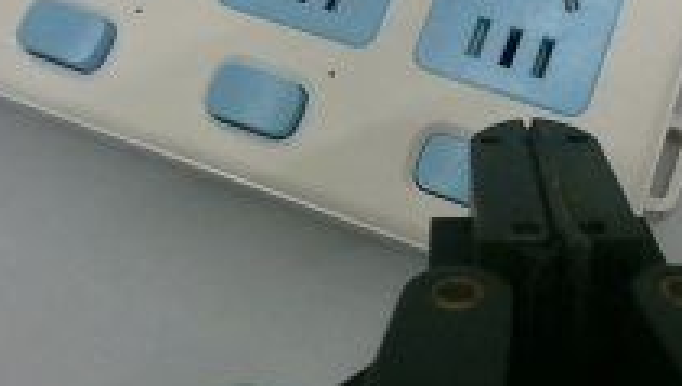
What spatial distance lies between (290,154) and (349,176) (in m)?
0.01

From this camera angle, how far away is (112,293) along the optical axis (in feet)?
0.56

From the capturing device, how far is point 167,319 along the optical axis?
0.17 m

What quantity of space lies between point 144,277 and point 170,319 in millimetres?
11

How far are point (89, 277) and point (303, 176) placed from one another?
6.6 centimetres

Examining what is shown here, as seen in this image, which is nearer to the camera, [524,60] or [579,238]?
[579,238]

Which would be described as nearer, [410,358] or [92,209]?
[410,358]

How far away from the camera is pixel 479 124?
12.7cm

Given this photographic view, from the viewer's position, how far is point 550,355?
0.08 m

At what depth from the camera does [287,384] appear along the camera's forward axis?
0.16 m

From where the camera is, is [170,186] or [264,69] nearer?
[264,69]

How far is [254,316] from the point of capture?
16.2 centimetres

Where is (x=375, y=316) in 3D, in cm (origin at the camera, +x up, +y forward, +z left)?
(-2.6, 15.6, -0.8)

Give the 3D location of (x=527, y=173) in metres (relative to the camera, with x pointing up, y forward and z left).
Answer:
(0.002, 0.089, -0.024)

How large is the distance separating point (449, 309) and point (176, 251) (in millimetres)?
110

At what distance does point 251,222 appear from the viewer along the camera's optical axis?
166 mm

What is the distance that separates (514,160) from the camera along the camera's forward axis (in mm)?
92
